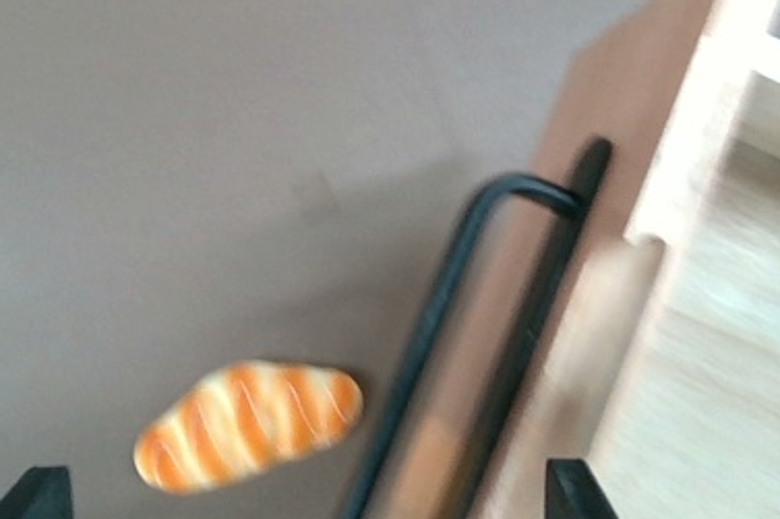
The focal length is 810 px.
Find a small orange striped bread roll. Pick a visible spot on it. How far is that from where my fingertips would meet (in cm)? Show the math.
Where the fingertips would meet: at (304, 438), depth ≈ 16.3 cm
Small orange striped bread roll: at (247, 424), depth ≈ 45.4 cm
Ahead = object depth − fingertip depth = 45.4 − 16.3 = 29.1 cm
Right of the fingertips ≈ -5.4 cm
Down from the fingertips ≈ 8.6 cm
Straight-line distance = √(ahead² + right² + down²) = √(29.1² + (-5.4)² + 8.6²) = 30.8 cm
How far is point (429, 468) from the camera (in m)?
0.23
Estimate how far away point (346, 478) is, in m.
0.49
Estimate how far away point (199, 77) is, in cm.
49.6
